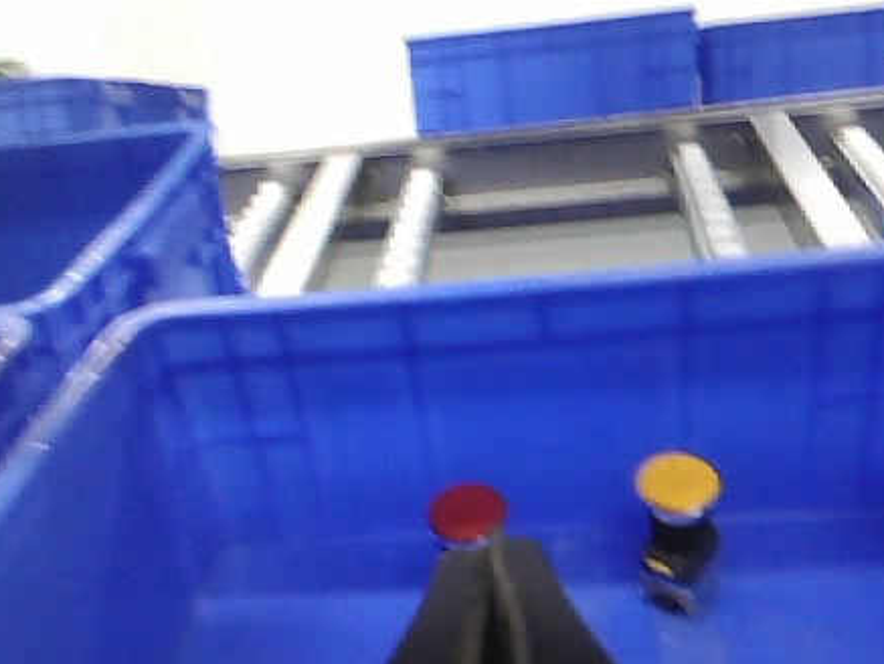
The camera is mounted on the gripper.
> The yellow button — how wide is it in reality in meters? Just the number.
0.04
> Find the distance between the blue crate at 524,77 and the camera. (Unit: meters) Just the number.
1.54
> When you look at this photo, can you tell me which of the two, the supply crate at 816,53 or the yellow button, is positioned farther away from the camera that took it?
supply crate
> What is the Euclidean distance between the blue crate at 524,77 and the yellow button at 676,482 in meters? Just the number.
1.17
